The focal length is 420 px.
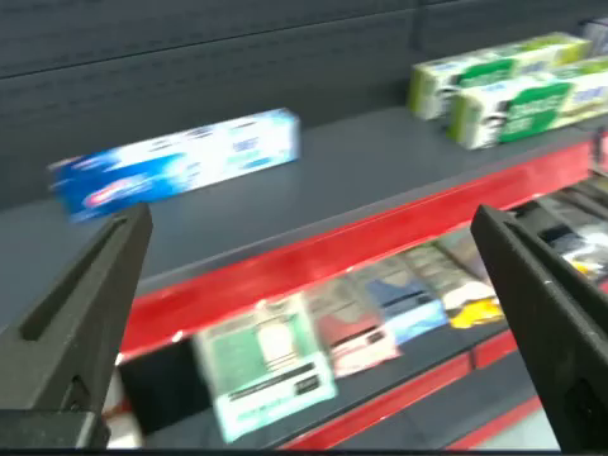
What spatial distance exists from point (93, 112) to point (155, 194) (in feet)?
0.708

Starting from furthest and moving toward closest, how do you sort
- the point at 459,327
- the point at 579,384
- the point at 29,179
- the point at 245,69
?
the point at 459,327
the point at 245,69
the point at 29,179
the point at 579,384

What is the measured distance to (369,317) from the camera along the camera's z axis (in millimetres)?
720

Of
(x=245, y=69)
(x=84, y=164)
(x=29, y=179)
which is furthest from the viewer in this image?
(x=245, y=69)

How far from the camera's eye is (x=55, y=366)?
7.3 cm

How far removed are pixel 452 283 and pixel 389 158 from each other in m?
0.449

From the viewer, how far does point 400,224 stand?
36.5 centimetres

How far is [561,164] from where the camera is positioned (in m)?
0.427

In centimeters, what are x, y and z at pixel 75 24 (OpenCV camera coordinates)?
(-24.8, -22.1, 44.5)

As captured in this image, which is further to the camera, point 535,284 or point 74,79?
point 74,79

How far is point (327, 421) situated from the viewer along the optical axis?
0.634 meters

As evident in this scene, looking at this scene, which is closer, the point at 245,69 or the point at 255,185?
the point at 255,185

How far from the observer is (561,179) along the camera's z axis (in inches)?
17.08

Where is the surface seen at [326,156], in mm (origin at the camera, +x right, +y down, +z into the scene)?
(21, -70, 416)

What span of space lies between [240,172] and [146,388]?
1.457 ft

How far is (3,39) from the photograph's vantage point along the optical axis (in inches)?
16.70

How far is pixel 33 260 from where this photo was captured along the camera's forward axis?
32.9 cm

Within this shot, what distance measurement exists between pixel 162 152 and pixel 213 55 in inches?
9.37

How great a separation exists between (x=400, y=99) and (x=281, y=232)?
0.272 metres

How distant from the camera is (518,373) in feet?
3.648

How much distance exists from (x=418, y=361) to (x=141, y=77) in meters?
0.601

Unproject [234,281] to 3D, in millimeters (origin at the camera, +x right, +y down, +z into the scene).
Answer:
(-52, 41, 314)

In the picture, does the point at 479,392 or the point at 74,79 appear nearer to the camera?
the point at 74,79
